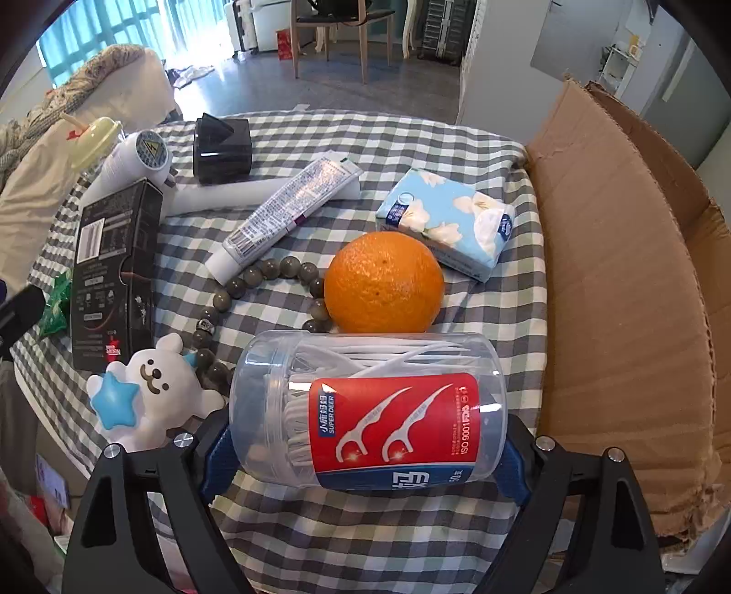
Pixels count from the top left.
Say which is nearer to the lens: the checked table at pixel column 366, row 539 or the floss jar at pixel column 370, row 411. the floss jar
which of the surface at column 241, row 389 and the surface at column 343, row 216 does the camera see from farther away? the surface at column 343, row 216
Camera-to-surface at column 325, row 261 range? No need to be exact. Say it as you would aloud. sixteen centimetres
